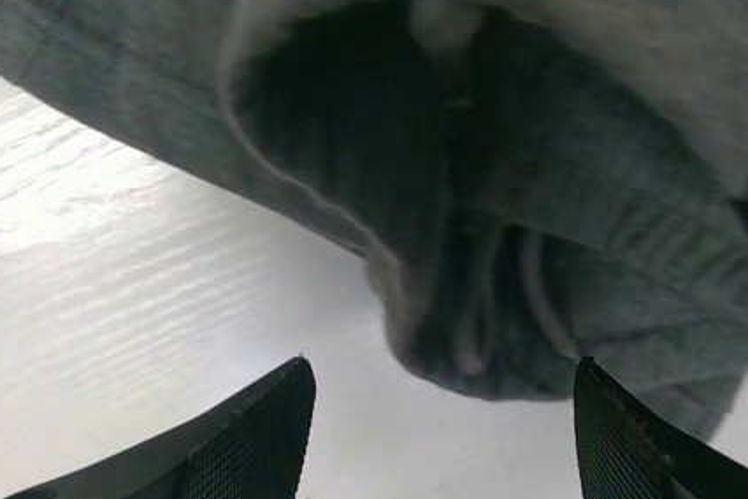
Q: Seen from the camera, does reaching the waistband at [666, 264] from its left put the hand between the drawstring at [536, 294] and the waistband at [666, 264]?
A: yes
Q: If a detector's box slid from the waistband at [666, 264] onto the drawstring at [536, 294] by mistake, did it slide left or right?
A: left
